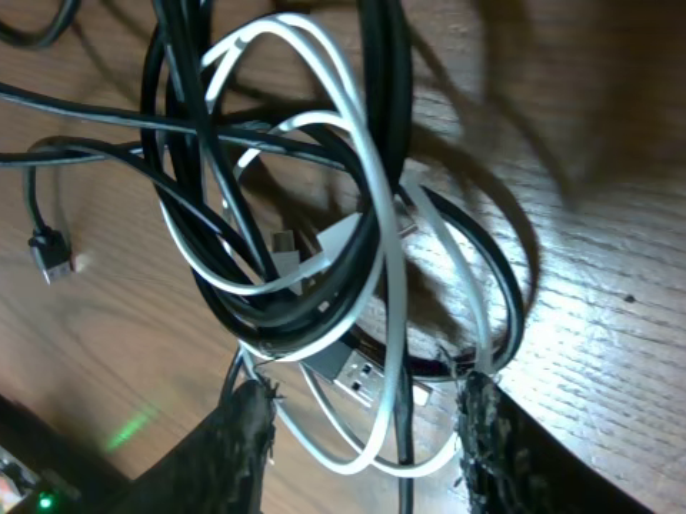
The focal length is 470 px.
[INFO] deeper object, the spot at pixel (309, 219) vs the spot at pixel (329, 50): The spot at pixel (309, 219).
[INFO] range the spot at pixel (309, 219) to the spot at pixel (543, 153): 0.073 m.
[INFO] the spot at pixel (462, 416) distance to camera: 0.088 m.
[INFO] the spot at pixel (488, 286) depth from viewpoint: 0.126 m.
